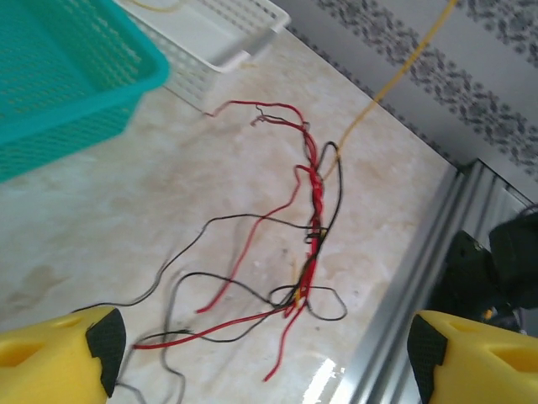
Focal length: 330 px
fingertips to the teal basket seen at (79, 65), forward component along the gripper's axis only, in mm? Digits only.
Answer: 371
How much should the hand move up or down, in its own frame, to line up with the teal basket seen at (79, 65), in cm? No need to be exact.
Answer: up by 5
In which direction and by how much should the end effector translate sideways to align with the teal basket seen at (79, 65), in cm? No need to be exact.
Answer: left by 23
